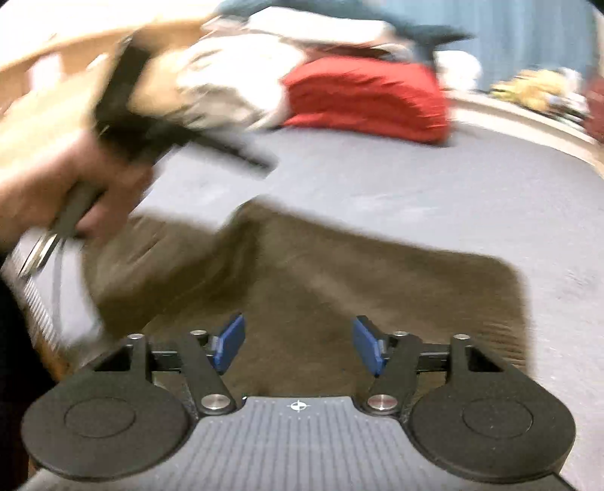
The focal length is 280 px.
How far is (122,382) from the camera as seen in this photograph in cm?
5.7

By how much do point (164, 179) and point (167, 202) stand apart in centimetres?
17.8

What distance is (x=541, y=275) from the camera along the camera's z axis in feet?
1.23

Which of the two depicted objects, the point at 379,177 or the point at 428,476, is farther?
the point at 379,177

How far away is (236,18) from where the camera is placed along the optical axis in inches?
35.42

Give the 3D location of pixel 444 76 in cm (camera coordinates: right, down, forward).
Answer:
(69.8, -88.9, 105.5)

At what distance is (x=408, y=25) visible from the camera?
72.6 cm

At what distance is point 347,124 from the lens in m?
0.90

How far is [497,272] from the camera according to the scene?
0.27 m

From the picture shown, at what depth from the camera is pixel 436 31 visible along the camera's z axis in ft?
2.18

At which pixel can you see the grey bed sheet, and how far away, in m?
(415,170), 0.702 m

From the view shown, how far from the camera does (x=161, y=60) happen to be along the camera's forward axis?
0.94 meters

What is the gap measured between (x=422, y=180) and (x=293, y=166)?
34.7 centimetres

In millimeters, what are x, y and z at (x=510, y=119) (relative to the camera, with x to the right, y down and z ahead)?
(1004, -662, 970)

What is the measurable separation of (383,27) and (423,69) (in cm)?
21.5

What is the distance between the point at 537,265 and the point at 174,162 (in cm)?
107.1

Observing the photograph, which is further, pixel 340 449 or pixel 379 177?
pixel 379 177

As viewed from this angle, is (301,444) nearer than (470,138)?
Yes
